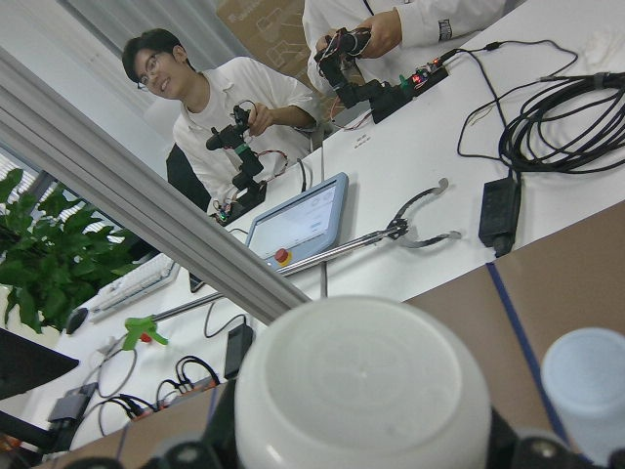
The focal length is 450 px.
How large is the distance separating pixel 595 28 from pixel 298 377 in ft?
3.099

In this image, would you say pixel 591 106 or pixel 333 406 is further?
pixel 591 106

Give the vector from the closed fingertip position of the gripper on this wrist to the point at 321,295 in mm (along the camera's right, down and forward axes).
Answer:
(2, 56, 689)

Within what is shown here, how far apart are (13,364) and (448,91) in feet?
3.728

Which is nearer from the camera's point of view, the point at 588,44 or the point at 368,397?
the point at 368,397

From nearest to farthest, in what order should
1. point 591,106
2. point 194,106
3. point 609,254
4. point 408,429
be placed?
1. point 408,429
2. point 609,254
3. point 591,106
4. point 194,106

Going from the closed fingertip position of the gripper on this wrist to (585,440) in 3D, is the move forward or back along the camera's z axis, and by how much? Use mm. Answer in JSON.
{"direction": "forward", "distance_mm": 124}

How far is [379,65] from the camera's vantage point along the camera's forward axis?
1337 millimetres

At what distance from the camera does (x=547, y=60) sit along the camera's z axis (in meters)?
0.840

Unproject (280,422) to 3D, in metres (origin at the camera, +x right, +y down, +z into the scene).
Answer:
(-0.008, 0.044, 0.106)

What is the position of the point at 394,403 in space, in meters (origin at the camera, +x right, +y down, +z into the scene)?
(0.020, 0.041, 0.112)

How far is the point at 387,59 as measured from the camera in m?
1.310

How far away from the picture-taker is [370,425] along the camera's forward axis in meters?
0.107

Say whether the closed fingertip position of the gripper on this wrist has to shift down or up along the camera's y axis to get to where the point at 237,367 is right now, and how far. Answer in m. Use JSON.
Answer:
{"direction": "down", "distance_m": 0.188}

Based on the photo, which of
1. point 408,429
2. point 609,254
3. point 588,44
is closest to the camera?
point 408,429

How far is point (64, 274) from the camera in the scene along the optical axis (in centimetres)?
276.0

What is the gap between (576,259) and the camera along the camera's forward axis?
0.494m

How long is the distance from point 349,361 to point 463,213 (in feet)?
2.210

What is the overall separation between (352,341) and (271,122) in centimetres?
130.3

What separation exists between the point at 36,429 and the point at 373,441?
131.4 centimetres

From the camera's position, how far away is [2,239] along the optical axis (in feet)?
8.894

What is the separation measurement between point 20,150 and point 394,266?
559 mm

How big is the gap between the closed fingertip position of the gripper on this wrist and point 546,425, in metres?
0.348

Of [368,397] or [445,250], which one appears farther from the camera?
[445,250]

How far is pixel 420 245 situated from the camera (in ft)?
2.460

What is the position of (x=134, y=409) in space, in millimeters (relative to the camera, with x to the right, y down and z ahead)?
(-374, 364, 941)

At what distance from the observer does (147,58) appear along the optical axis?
129.7 centimetres
